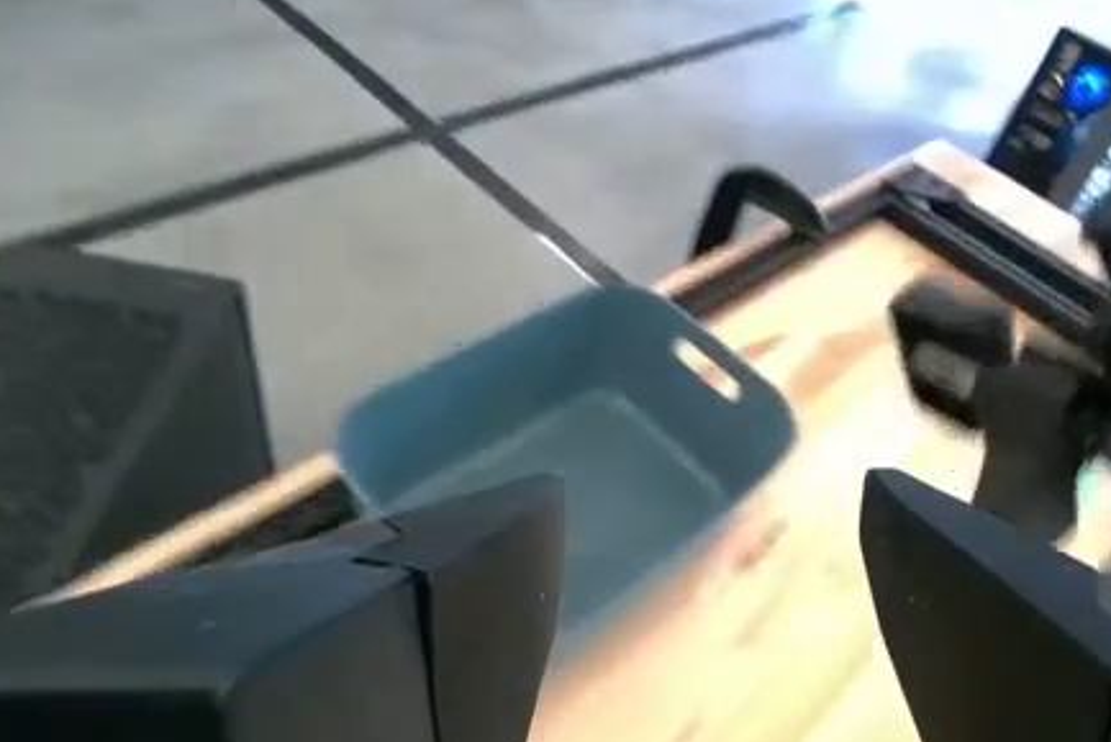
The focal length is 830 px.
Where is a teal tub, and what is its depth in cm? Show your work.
Location: (573, 450)
Endpoints: (483, 340), (664, 566)
Size in pixels = √((664 - 483)² + (566 - 340)²) = 290 px
Physical size ≈ 15.3 cm
Depth = focal length · physical size / size in pixels = 830 · 15.3 / 290 = 43.8 cm
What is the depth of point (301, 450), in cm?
141.1
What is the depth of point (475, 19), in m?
2.683
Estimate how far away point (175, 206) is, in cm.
178.9
